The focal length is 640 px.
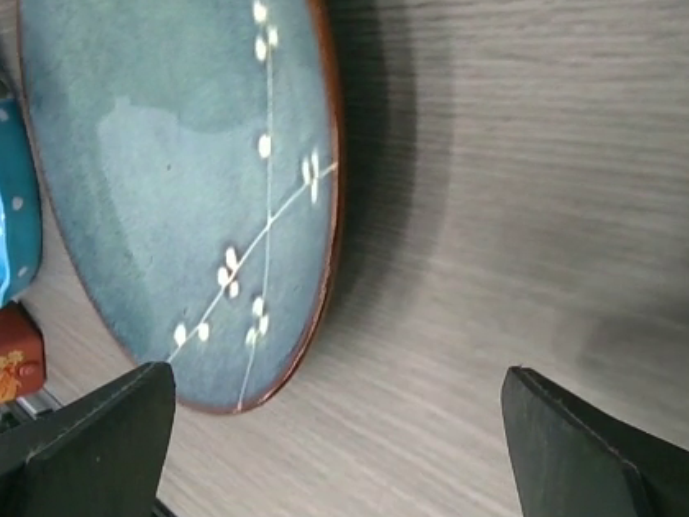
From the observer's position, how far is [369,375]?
21.1 centimetres

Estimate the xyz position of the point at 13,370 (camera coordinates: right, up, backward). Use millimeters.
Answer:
(-242, -82, -463)

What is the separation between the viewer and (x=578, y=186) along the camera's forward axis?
14.5 centimetres

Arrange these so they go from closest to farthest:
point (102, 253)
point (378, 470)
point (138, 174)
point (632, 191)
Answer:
point (632, 191) → point (378, 470) → point (138, 174) → point (102, 253)

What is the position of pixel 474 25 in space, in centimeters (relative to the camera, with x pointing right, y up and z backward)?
(3.1, 5.5, -15.6)

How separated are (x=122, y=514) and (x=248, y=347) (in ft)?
0.369

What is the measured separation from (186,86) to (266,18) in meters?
0.060

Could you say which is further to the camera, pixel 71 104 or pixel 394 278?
pixel 71 104

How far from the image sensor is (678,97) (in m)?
0.126

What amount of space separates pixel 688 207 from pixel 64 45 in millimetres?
259

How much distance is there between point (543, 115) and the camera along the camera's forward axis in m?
0.148

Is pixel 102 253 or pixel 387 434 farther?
pixel 102 253

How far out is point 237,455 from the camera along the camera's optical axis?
29.2 cm

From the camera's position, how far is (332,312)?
218 mm

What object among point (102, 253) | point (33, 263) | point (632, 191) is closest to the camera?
point (632, 191)

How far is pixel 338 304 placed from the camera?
215 mm

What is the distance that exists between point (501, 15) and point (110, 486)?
0.424ft

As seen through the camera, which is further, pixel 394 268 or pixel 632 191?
pixel 394 268

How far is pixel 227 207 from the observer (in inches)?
9.27

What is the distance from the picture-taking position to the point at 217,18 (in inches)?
8.47

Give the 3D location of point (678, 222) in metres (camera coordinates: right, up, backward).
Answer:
(0.068, 0.007, -0.131)

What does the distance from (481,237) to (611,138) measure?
42 millimetres
